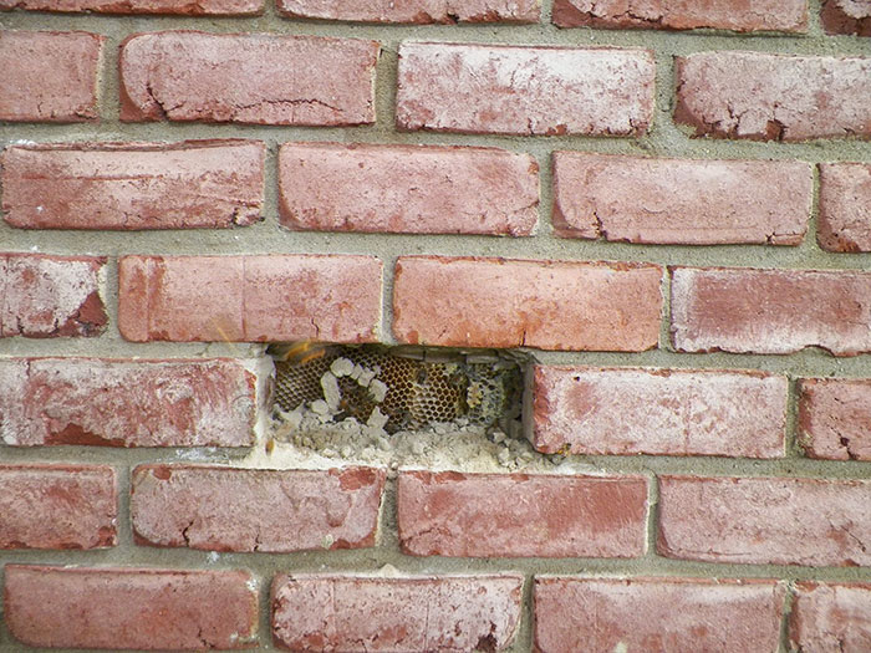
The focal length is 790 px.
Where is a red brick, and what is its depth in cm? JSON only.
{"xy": [525, 304], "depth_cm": 59.0}
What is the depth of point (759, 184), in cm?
59.5
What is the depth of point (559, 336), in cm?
59.1
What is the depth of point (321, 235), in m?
0.589
